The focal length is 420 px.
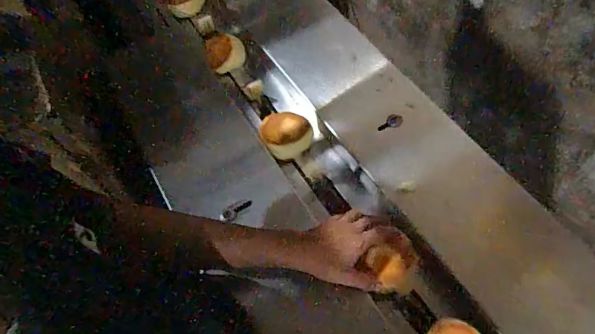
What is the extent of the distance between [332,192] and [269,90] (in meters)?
0.235

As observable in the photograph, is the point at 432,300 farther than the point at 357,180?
No

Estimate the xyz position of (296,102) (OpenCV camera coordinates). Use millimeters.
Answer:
(-3, -116, 747)

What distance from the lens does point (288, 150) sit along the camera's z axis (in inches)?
26.69

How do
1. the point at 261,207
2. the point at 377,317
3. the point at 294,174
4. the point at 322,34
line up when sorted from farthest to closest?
1. the point at 322,34
2. the point at 294,174
3. the point at 261,207
4. the point at 377,317

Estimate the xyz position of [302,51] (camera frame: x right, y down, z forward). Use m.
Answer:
(0.010, -0.219, 0.792)

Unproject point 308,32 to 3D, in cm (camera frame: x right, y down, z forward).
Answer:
(2.1, -26.0, 80.2)

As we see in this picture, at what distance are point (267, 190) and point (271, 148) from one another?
0.270ft

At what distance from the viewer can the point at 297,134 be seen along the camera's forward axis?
2.211 ft

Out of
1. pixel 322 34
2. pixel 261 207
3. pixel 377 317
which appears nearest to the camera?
pixel 377 317

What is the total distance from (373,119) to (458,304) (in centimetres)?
29.8

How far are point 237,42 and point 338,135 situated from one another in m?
0.304

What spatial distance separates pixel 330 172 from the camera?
67.4cm

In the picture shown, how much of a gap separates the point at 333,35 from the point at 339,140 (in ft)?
0.776

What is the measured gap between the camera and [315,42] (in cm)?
79.0

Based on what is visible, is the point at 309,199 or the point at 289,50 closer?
the point at 309,199

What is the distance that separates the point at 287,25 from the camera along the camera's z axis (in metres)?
0.831

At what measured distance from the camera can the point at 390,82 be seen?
0.688 meters

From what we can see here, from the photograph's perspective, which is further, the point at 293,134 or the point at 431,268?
the point at 293,134

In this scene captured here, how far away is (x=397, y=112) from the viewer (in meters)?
0.665

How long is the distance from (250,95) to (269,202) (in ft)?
0.755

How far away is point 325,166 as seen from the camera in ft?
2.221

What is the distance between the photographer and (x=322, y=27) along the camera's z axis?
2.614 feet
